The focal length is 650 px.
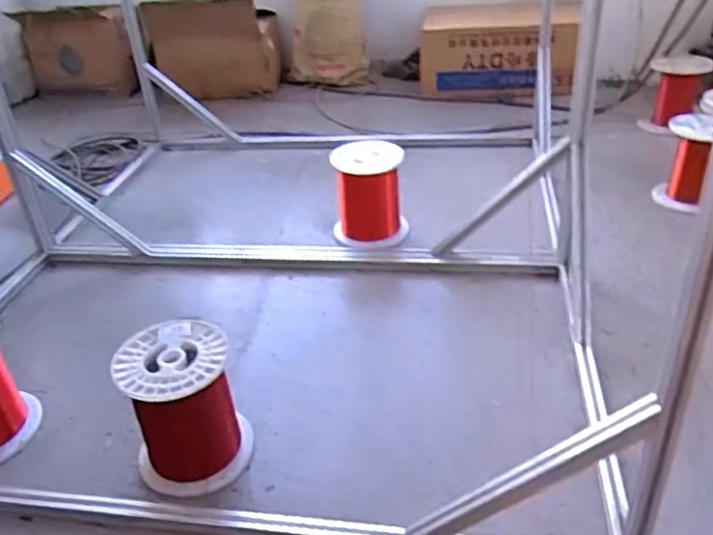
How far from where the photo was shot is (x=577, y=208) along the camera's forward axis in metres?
1.418

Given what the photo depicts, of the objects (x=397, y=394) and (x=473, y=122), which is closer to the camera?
(x=397, y=394)

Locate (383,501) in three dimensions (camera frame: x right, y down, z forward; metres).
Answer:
(0.047, 0.409, 1.144)

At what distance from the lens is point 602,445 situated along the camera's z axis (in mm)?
836

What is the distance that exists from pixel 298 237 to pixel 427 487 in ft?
2.964

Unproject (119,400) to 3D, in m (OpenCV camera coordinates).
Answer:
(-0.475, 0.266, 1.292)

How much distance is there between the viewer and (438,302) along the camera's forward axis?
159.2 cm

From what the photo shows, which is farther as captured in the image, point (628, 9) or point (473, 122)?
point (473, 122)

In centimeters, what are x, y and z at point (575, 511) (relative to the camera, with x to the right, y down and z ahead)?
(35.2, 39.2, 106.4)

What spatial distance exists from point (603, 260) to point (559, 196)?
0.195 meters

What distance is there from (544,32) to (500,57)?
1.773 ft

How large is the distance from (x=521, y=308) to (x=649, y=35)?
4.353 feet

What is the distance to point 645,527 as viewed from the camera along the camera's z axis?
2.907 feet

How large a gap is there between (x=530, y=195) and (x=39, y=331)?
1.277 meters

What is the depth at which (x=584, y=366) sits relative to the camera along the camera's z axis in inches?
51.37

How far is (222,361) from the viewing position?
42.65 inches

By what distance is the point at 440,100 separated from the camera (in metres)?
2.745

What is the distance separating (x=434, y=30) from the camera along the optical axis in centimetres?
261.5

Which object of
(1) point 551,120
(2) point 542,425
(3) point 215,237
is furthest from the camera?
(1) point 551,120

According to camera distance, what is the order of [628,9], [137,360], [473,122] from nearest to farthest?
[137,360], [628,9], [473,122]

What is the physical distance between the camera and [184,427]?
1089 millimetres

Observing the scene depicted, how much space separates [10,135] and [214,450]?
41.26 inches

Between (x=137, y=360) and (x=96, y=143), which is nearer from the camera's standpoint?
(x=137, y=360)
